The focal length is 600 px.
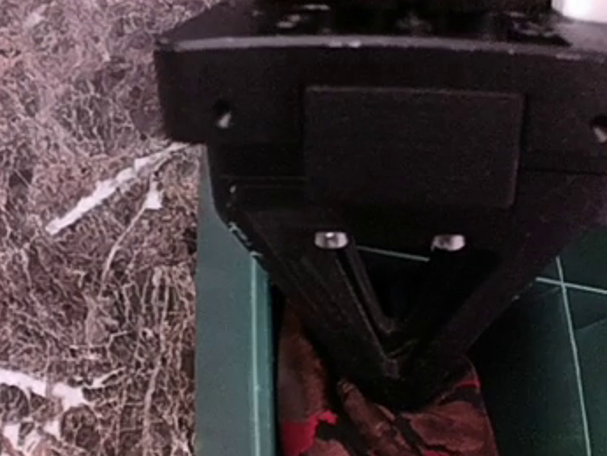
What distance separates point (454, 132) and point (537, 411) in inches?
6.48

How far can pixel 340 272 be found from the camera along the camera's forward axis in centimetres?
11.6

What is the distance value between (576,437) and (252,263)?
0.430 feet

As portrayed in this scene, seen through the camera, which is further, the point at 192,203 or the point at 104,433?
the point at 192,203

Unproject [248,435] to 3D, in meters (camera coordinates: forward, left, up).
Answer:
(0.118, 0.011, -0.042)

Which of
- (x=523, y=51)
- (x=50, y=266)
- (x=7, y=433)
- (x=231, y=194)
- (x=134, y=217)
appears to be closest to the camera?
(x=523, y=51)

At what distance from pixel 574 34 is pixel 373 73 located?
0.03 metres

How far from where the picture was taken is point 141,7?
0.26m

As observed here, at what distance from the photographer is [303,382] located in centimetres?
13.5

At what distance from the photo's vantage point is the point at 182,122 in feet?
0.24

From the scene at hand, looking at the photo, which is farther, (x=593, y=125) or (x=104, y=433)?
(x=104, y=433)

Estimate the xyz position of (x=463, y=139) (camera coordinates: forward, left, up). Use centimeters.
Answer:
(6.9, -1.9, 1.1)

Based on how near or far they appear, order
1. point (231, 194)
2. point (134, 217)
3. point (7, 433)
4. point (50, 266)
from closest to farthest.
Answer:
point (231, 194), point (7, 433), point (50, 266), point (134, 217)

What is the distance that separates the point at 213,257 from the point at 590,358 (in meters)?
0.18

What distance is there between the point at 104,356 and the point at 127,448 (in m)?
0.03

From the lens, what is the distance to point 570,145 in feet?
0.22

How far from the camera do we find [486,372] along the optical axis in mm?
226

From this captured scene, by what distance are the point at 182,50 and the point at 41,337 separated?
14.5 centimetres

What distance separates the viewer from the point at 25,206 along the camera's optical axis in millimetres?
198

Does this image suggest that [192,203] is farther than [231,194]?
Yes

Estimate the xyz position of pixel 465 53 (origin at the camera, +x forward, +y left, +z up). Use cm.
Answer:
(6.5, -1.8, 2.0)

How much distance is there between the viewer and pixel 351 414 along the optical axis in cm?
13.3

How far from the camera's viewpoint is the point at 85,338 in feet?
0.62
